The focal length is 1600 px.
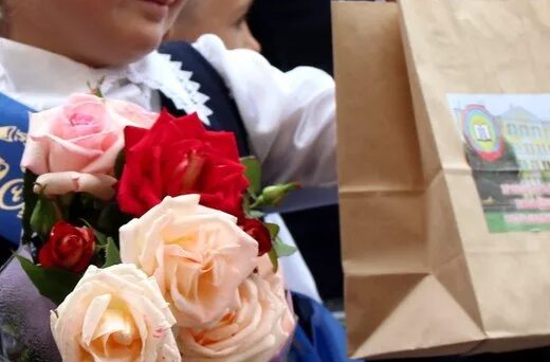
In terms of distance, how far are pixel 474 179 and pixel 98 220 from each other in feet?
1.68

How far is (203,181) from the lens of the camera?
178cm

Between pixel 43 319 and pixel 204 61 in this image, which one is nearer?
pixel 43 319

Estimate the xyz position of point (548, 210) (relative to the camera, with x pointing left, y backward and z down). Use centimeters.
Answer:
(-35, -211, 4)

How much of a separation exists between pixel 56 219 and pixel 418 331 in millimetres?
490

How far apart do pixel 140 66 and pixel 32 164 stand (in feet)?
2.07

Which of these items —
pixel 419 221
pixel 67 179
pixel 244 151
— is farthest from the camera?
pixel 244 151

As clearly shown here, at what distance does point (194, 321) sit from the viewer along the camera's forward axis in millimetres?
1703

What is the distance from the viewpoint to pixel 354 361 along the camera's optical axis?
2.41m

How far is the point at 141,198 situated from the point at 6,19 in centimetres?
82

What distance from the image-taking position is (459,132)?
6.81 ft

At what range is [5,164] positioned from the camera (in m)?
2.25

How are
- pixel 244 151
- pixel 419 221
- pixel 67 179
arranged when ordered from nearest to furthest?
pixel 67 179 < pixel 419 221 < pixel 244 151

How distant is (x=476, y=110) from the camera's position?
83.0 inches

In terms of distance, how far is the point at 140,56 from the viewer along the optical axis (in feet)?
7.88

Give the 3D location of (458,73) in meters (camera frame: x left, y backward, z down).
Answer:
(-0.24, -2.11, -0.14)

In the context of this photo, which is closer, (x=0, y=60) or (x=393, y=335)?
(x=393, y=335)

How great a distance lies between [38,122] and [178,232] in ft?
0.91

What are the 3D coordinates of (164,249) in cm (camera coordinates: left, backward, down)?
(12, -168, 7)

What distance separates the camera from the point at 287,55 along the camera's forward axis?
3027 millimetres

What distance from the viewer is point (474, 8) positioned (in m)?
2.17

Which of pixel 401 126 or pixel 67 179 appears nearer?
pixel 67 179

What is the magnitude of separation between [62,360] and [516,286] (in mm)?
600
